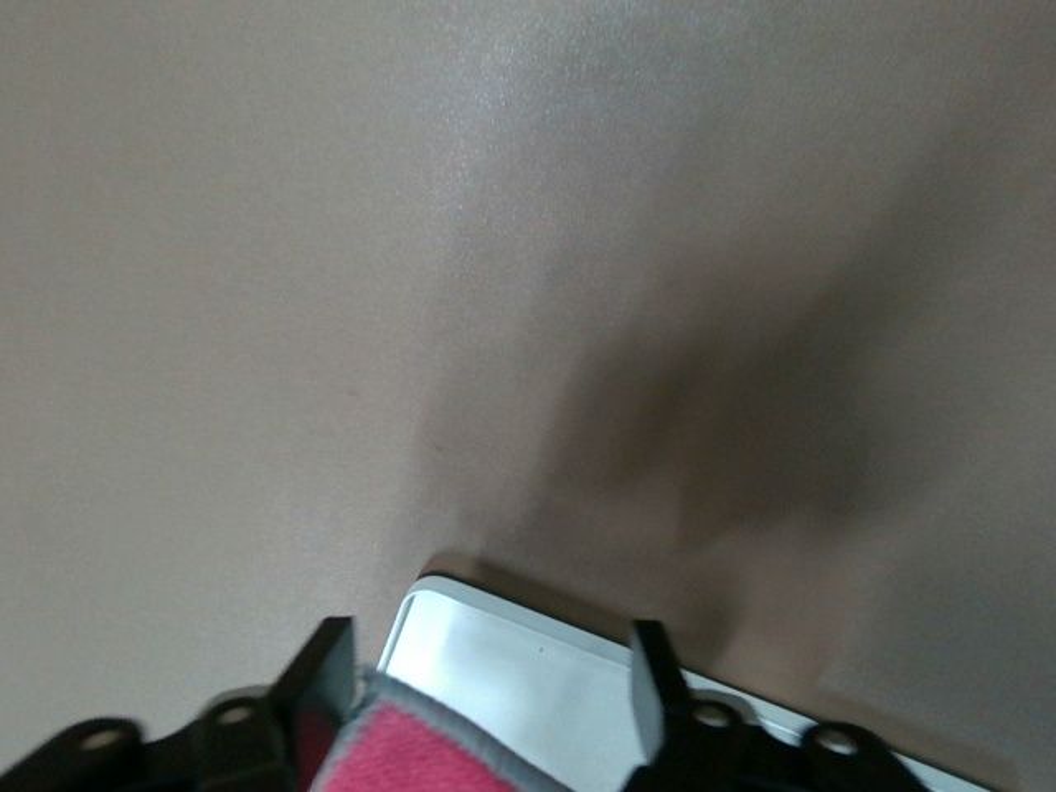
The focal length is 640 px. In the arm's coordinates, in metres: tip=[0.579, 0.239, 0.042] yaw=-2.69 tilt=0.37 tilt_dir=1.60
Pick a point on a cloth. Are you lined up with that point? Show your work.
Cloth: pixel (411, 753)
Where the gripper would land: (493, 644)
Offset right in the picture ≈ -0.009 m
Offset up in the picture ≈ 0.004 m
Picture right, in the arm's axes = (cos(yaw), sin(yaw)) = (cos(-2.69), sin(-2.69)) = (-0.900, -0.436)
Picture up, in the arm's axes = (-sin(yaw), cos(yaw)) = (0.436, -0.900)
Move = offset right · picture right + offset up · picture up = -0.009 · (-0.900, -0.436) + 0.004 · (0.436, -0.900) = (0.010, 0.000) m
New position = tip + move = (0.579, 0.239) + (0.010, 0.000) = (0.589, 0.239) m
Length of the move = √(0.010² + 0.000²) = 0.010 m
Lined up (within 0.02 m)? 0.010 < 0.02, so yes
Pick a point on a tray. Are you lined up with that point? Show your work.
Tray: pixel (528, 662)
Where the gripper would land: (493, 644)
Offset right in the picture ≈ 0.001 m
Offset up in the picture ≈ -0.051 m
Picture right, in the arm's axes = (cos(yaw), sin(yaw)) = (cos(-2.69), sin(-2.69)) = (-0.900, -0.436)
Picture up, in the arm's axes = (-sin(yaw), cos(yaw)) = (0.436, -0.900)
Move = offset right · picture right + offset up · picture up = 0.001 · (-0.900, -0.436) + (-0.051) · (0.436, -0.900) = (-0.023, 0.045) m
New position = tip + move = (0.579, 0.239) + (-0.023, 0.045) = (0.556, 0.284) m
Length of the move = √((-0.023)² + 0.045²) = 0.051 m
Lined up (within 0.02 m)? 0.051 ≥ 0.02, so no
